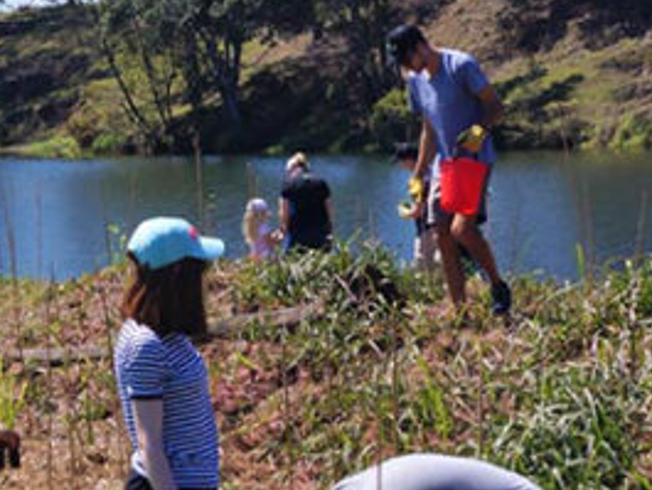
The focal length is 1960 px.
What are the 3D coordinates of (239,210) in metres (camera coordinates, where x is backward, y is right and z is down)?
(-34.91, -1.54, -0.61)

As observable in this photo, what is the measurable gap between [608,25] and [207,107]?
13.4m

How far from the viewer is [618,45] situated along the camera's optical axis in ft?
186

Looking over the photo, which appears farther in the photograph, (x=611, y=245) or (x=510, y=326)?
(x=611, y=245)

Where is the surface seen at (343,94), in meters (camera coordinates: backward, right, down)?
(-60.23, 0.53, -4.61)

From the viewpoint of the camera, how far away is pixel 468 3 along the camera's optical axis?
6491 cm

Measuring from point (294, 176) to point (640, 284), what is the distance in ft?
17.4

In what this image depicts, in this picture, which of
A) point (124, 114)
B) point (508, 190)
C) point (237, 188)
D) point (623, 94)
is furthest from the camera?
point (124, 114)

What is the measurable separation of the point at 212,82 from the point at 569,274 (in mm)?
41066

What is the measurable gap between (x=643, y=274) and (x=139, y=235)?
566cm

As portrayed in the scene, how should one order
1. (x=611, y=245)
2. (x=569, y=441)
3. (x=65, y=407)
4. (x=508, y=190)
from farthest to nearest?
1. (x=508, y=190)
2. (x=611, y=245)
3. (x=65, y=407)
4. (x=569, y=441)

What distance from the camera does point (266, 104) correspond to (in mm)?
62455

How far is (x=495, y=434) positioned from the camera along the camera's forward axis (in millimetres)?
9173

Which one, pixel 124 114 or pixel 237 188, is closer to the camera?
pixel 237 188

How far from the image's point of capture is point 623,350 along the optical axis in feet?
32.1

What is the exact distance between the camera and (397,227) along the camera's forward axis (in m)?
28.0

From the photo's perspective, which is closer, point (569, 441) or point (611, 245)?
point (569, 441)

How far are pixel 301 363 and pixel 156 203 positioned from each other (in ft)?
91.9

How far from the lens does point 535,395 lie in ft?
30.8

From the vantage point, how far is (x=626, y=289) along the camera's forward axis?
34.7ft

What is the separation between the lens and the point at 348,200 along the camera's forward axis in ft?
104

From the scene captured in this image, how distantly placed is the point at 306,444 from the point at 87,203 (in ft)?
99.8

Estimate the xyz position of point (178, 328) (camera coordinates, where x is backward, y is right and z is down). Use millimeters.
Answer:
(-5472, -413, 234)
